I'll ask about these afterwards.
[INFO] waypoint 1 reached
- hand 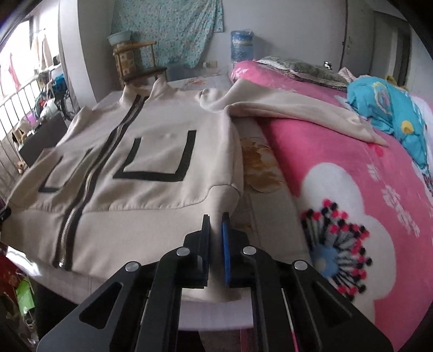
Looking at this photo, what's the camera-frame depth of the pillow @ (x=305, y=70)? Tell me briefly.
Maybe 20.5 inches.

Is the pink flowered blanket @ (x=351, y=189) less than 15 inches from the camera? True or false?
True

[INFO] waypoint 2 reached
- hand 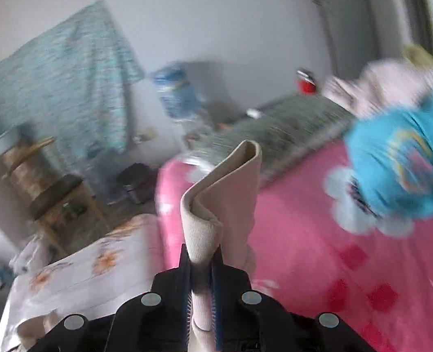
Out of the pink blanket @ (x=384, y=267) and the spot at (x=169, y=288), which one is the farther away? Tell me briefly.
The pink blanket @ (x=384, y=267) sits farther back.

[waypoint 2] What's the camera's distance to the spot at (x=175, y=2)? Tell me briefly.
62.6 inches.

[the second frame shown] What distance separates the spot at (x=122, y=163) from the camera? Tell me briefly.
Somewhere near 78.1 inches.

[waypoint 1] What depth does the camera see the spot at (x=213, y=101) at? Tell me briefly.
Close to 14.0 inches.

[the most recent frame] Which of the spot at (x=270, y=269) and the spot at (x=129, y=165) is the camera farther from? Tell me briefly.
Probably the spot at (x=129, y=165).

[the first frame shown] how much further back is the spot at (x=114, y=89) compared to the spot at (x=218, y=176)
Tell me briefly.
Roughly 54.2 inches.

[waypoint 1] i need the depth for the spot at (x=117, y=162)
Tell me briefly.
The spot at (x=117, y=162) sits about 9.5 inches away.

